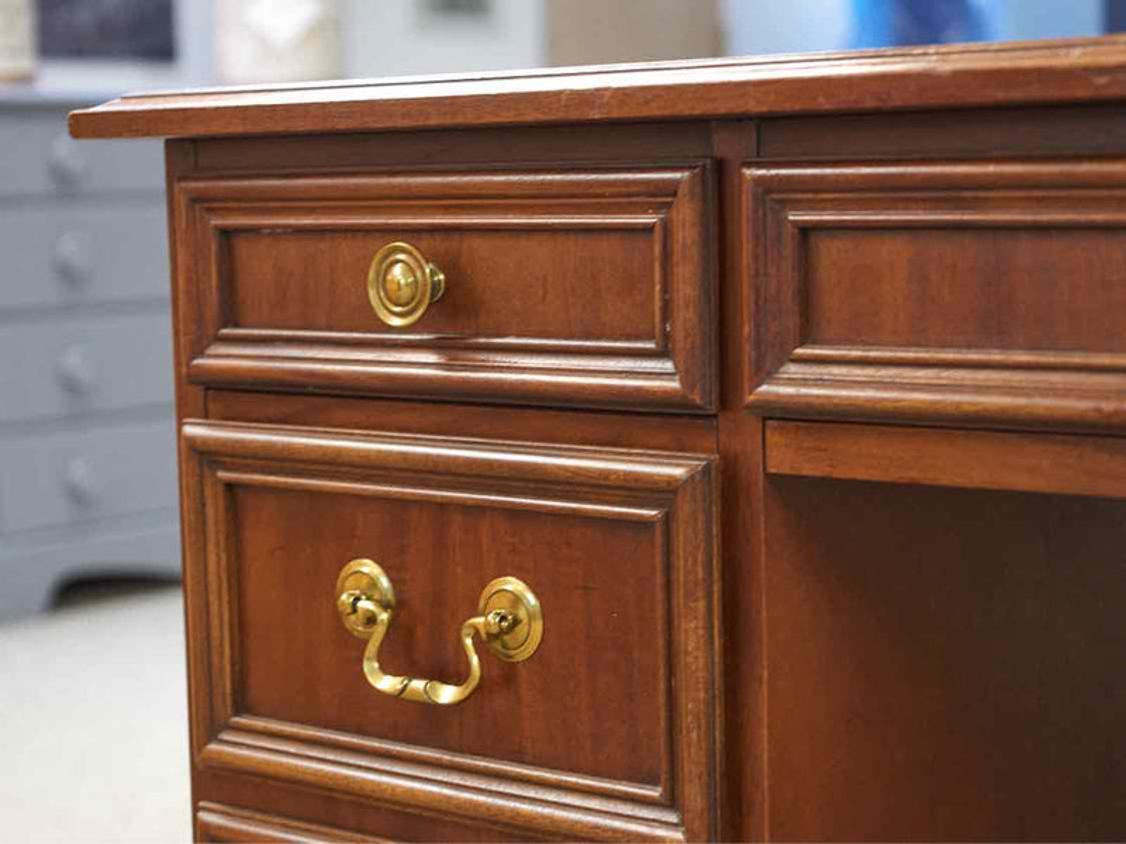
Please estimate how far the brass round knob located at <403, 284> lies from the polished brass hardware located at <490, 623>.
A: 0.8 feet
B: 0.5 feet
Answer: B
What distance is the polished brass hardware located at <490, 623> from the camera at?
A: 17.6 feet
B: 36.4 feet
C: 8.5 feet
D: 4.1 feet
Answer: D
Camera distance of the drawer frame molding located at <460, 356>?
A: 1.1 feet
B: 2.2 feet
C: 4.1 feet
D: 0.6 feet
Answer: C
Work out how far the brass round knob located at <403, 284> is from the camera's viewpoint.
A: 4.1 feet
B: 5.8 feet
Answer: A
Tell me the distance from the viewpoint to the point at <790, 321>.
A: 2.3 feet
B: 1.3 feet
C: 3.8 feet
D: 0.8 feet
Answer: C
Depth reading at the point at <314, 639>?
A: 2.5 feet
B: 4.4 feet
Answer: B
